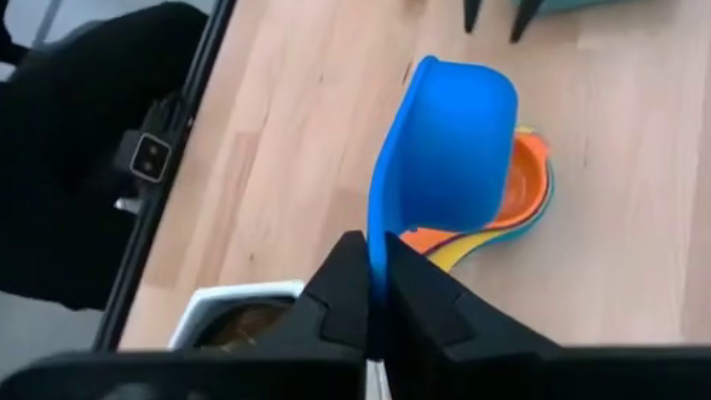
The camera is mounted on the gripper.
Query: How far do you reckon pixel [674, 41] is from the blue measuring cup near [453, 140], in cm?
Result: 36 centimetres.
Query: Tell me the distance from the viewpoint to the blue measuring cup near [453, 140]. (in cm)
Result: 13 centimetres.
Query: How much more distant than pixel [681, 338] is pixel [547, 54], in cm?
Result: 8 centimetres.
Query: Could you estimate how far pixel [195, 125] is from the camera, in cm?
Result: 51 centimetres.
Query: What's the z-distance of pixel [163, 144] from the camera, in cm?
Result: 48 centimetres.
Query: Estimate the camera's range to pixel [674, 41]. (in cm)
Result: 39 centimetres.
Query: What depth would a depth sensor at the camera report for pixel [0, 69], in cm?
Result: 95 centimetres.
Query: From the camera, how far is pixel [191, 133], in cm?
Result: 51 centimetres.
